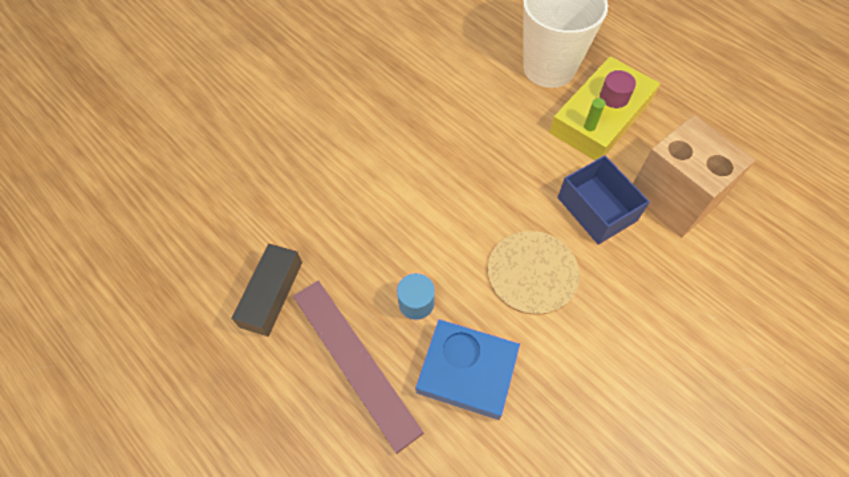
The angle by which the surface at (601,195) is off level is 1°.
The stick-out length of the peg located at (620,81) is 0.9 inches.
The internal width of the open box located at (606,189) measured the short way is 1.9 inches.
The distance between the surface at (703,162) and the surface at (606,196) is 3.9 inches.
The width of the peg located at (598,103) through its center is 0.5 inches.
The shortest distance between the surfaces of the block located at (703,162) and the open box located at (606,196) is 0.5 inches.
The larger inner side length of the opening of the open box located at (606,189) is 2.4 inches.
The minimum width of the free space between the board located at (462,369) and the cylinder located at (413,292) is 0.5 inches.
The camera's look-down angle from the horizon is 62°.
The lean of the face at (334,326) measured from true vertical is 90°.
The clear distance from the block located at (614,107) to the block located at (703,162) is 1.7 inches.
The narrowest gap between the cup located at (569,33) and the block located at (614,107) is 0.8 inches.
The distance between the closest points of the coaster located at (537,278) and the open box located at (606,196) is 1.1 inches.
